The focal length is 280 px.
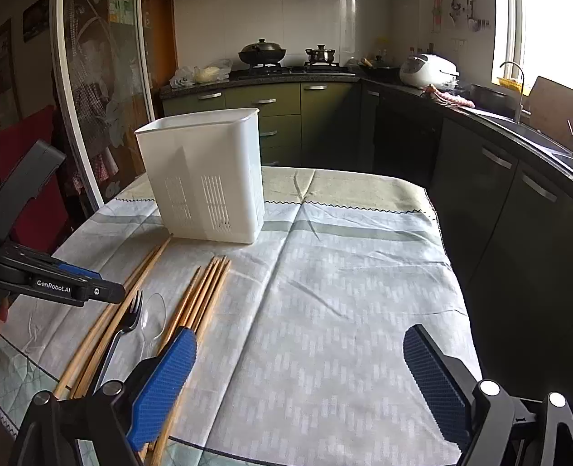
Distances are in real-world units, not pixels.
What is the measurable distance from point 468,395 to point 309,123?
6.038ft

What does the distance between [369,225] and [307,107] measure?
1.51 m

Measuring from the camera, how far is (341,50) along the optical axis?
189.0 centimetres

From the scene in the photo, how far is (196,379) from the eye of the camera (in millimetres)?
207

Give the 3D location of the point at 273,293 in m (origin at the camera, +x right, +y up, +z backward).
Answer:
(-0.013, -0.062, -0.282)

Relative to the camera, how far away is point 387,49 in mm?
1843

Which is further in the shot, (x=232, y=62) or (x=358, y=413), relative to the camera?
(x=232, y=62)

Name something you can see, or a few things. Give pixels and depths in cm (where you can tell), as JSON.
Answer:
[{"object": "red chair", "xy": [48, 218]}, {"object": "pale checked cloth", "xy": [344, 320], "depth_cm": 25.1}, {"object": "sink", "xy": [569, 161]}]

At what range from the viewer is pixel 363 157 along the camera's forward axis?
5.878ft

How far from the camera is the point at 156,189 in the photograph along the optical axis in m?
0.32

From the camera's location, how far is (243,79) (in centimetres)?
156.3

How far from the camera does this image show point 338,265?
1.023ft

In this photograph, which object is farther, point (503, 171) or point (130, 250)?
point (503, 171)

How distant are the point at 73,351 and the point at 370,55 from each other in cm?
252.2

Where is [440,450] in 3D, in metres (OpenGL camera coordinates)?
(0.118, -0.163, -0.139)

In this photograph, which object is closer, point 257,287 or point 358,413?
point 358,413

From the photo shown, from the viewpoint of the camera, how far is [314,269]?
1.012 feet

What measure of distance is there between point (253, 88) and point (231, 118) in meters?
1.46
